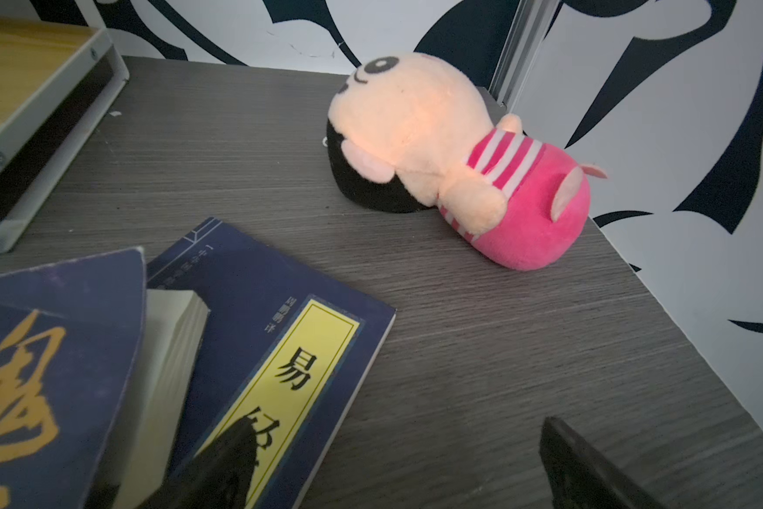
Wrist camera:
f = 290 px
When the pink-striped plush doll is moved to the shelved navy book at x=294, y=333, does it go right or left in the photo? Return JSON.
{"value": "left"}
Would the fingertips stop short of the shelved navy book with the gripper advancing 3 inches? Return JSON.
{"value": false}
